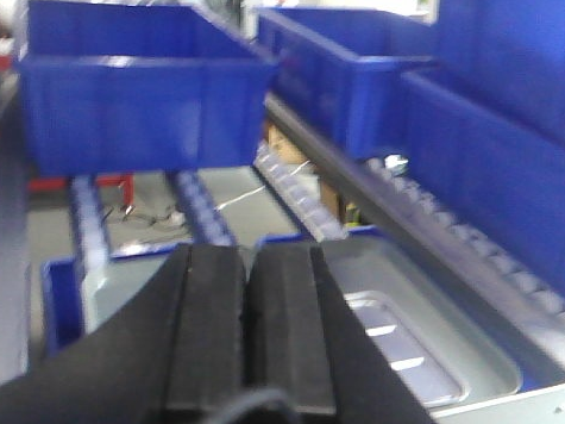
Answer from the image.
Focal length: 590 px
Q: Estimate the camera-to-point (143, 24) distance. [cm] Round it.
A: 111 centimeters
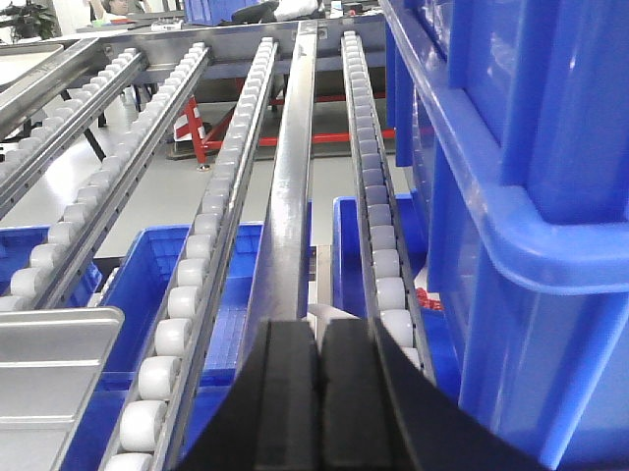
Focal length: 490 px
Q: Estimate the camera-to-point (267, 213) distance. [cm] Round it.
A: 48 centimeters
